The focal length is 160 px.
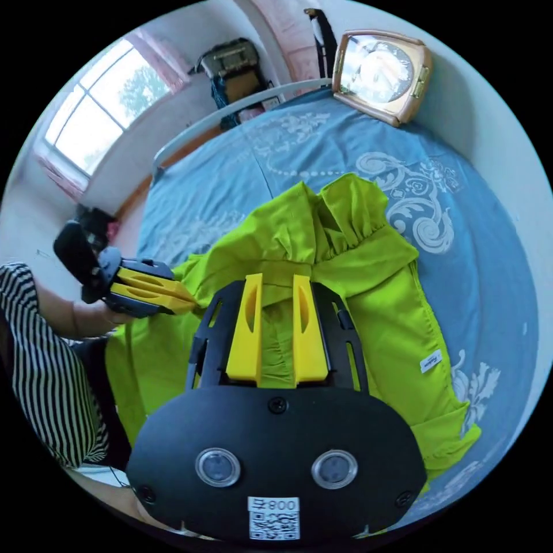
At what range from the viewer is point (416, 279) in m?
0.179

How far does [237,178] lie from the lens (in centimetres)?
35.5

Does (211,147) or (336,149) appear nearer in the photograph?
(336,149)

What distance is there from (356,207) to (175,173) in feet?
2.284

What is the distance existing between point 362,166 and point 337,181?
0.163 metres

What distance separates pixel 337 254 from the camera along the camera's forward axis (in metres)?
0.216

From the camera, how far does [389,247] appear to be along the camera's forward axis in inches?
7.37

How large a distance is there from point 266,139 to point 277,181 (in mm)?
234

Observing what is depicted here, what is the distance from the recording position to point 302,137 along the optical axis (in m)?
0.346

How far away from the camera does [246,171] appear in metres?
0.354

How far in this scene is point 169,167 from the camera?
53.7 centimetres

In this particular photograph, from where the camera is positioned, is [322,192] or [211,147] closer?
[322,192]

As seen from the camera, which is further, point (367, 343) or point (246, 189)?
point (246, 189)

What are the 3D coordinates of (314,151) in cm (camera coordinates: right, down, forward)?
(8.6, -31.2, 31.3)

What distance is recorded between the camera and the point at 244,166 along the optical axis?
365 millimetres

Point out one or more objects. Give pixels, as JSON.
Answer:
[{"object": "white label", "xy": [431, 361]}]

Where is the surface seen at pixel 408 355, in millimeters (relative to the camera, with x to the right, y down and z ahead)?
(174, 99, 161)

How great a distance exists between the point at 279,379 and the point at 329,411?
0.195m
